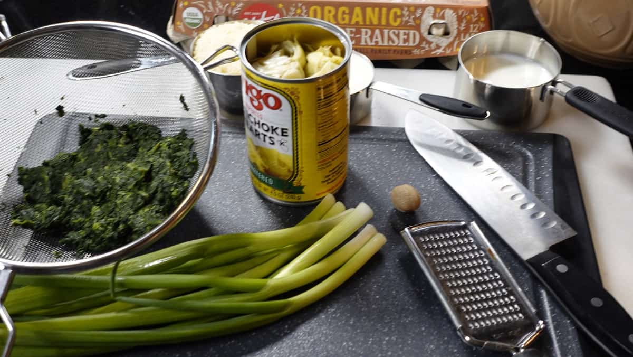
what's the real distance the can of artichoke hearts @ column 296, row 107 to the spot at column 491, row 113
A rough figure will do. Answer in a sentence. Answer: From the can of artichoke hearts @ column 296, row 107 to the spot at column 491, row 113 it is 20cm.
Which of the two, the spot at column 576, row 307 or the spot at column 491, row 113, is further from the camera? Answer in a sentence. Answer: Between the spot at column 576, row 307 and the spot at column 491, row 113, the greater distance from the camera belongs to the spot at column 491, row 113.
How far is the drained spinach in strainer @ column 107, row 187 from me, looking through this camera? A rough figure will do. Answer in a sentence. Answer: The camera sees the drained spinach in strainer @ column 107, row 187 at a depth of 59cm.
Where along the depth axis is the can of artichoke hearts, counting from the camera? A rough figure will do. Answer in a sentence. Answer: The camera is separated from the can of artichoke hearts by 55cm.
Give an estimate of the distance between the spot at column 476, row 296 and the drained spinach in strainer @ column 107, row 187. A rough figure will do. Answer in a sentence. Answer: The spot at column 476, row 296 and the drained spinach in strainer @ column 107, row 187 are 26cm apart.
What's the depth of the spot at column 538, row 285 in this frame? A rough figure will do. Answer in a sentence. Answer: The distance from the camera to the spot at column 538, row 285 is 57cm.
